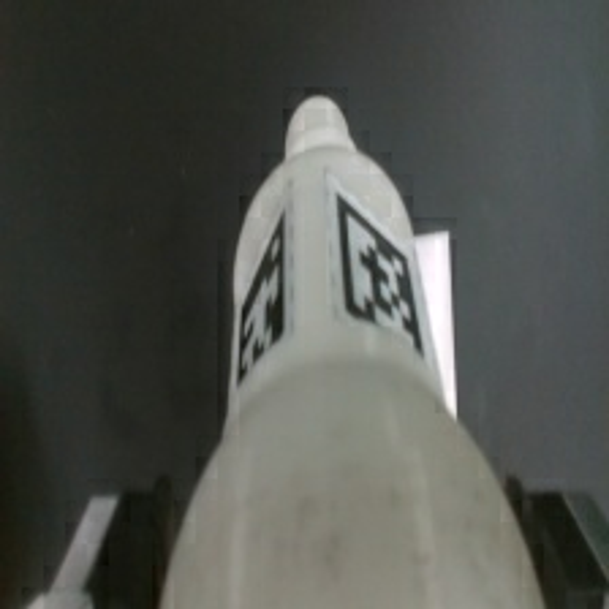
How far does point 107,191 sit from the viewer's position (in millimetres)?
246

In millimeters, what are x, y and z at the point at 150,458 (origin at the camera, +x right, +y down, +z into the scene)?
(-91, 52, 249)

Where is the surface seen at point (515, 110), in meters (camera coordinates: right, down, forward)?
(0.120, -0.062, 0.251)

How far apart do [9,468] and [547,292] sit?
318mm

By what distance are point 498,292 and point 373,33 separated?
0.367 ft

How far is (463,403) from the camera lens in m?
0.254

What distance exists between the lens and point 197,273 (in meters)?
0.248

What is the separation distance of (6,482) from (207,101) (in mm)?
169

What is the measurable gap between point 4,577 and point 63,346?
0.084 m

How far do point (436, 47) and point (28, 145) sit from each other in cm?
23.5

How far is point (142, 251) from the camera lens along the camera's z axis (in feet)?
0.810

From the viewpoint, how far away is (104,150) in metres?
0.245

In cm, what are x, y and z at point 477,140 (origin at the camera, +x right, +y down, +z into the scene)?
(9.8, -5.2, 25.1)

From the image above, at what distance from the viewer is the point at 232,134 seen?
0.809 ft

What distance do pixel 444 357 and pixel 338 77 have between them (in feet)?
0.350

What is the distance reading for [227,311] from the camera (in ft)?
0.816

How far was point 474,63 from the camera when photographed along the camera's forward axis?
0.820 ft

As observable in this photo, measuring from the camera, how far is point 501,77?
0.822 feet
